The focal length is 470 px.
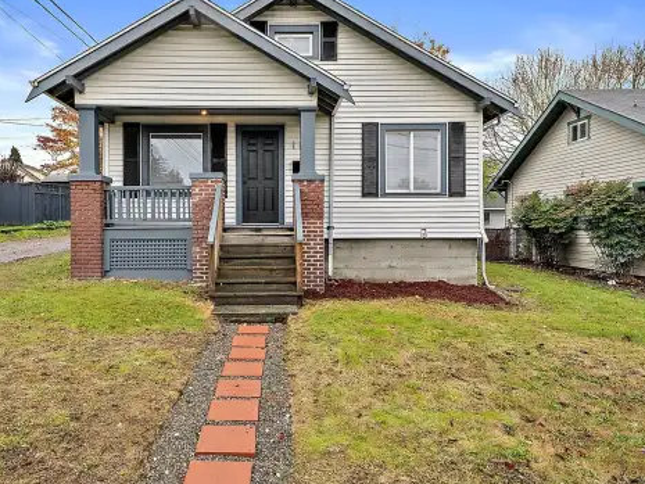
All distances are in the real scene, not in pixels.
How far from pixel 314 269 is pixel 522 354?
3.48m

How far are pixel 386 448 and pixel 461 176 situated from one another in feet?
25.4

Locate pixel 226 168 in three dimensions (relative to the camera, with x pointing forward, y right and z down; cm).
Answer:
(952, -200, -154)

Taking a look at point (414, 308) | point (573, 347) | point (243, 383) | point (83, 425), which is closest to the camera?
point (83, 425)

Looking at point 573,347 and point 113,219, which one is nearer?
point 573,347

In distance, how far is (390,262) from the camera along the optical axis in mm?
9920

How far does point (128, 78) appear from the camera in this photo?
7.60m

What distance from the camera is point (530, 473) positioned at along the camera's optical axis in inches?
114

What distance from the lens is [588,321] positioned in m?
7.08

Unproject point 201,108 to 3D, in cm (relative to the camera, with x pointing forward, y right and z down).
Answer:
(785, -210, -231)

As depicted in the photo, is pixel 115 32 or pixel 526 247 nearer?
pixel 115 32

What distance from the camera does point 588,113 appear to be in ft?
46.4

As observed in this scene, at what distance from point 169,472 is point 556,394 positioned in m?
3.15

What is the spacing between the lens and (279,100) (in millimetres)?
7987

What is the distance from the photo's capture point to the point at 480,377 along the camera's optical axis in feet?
14.3

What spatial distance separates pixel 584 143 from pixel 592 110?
1170mm

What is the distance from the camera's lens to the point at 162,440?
9.94 ft

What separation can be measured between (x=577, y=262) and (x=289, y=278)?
11.0 metres

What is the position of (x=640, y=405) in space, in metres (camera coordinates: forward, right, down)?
(4.01, 2.49, 1.29)

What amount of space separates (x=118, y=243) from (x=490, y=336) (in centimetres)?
598

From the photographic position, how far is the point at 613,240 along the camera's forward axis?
12.4 m

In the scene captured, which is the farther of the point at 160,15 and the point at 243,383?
the point at 160,15

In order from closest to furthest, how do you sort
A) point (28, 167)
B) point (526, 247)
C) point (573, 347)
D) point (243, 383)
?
point (243, 383), point (573, 347), point (526, 247), point (28, 167)
